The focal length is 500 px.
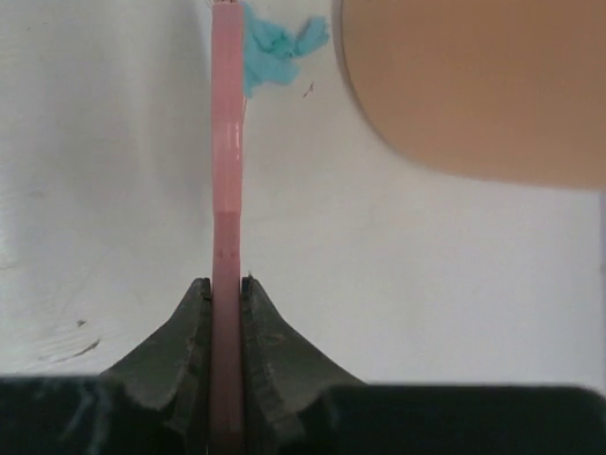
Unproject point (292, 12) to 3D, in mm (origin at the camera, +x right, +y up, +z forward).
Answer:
(-8, 137, 319)

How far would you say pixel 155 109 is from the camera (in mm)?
283

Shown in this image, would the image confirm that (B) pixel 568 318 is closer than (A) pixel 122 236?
No

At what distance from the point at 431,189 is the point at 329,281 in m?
0.108

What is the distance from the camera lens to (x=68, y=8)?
25.4 centimetres

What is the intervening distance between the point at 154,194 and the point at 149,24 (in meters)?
0.097

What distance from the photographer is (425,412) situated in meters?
0.034

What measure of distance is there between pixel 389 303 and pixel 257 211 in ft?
0.426

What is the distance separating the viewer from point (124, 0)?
10.55 inches

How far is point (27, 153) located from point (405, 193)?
25.8 cm

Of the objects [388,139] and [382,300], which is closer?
[388,139]

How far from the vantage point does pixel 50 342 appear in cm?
26.6

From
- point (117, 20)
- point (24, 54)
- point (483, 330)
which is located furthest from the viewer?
point (483, 330)

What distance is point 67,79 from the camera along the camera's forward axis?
0.257 meters

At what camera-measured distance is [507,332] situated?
0.451 m

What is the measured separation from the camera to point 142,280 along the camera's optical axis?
0.290 m

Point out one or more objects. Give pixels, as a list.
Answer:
- brush [227,147]

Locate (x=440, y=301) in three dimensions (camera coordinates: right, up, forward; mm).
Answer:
(105, -59, 409)
